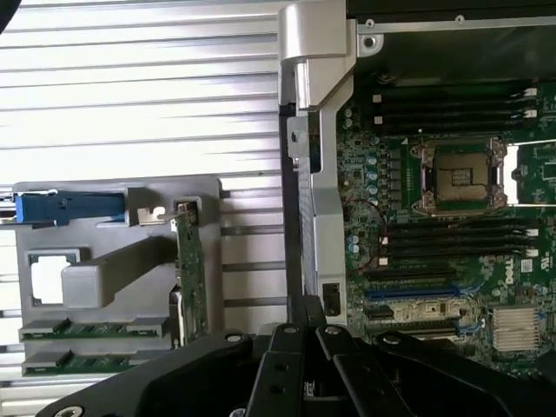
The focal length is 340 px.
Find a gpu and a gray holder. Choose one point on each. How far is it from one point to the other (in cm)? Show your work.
Gpu: at (189, 278), depth ≈ 30.2 cm
Gray holder: at (165, 193), depth ≈ 36.0 cm
Offset in the image plane ≈ 8.8 cm
Depth offset = 36.0 - 30.2 = 5.8 cm
Distance = √(offset in the image plane² + depth offset²) = √(8.8² + 5.8²) = 10.5 cm
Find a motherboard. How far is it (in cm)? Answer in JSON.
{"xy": [408, 261], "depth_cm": 34.7}
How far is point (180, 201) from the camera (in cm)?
31.8
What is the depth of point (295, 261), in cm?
35.1
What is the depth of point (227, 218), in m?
0.37
